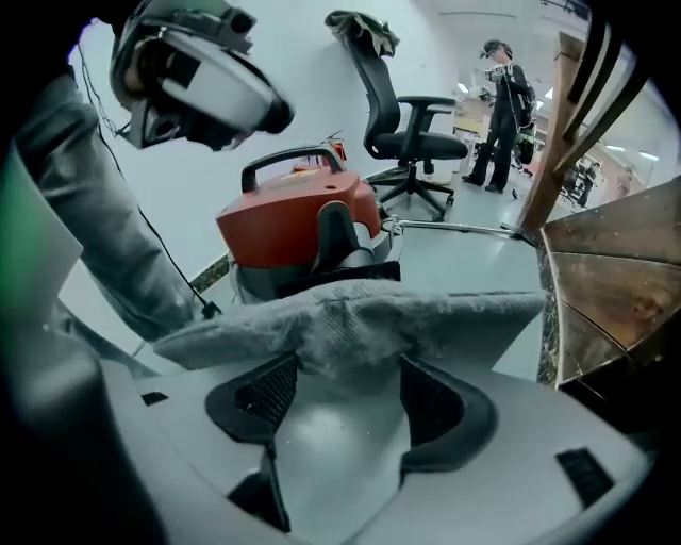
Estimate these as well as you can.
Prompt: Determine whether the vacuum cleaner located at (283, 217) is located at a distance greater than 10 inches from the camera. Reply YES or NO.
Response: NO.

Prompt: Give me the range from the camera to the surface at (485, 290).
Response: 19.2 inches.

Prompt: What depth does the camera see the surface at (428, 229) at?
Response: 30.6 inches.

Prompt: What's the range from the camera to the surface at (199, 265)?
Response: 26.2 inches.

